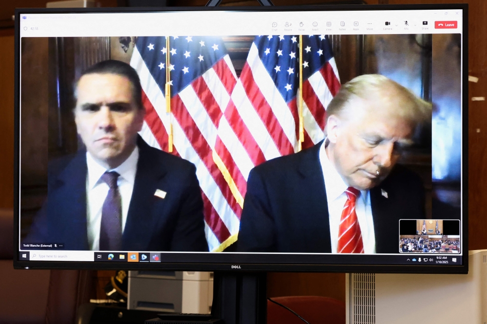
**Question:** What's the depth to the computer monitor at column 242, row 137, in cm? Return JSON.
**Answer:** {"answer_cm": 235.2}

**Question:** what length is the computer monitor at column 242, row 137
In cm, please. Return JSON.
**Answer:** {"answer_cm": 128.0}

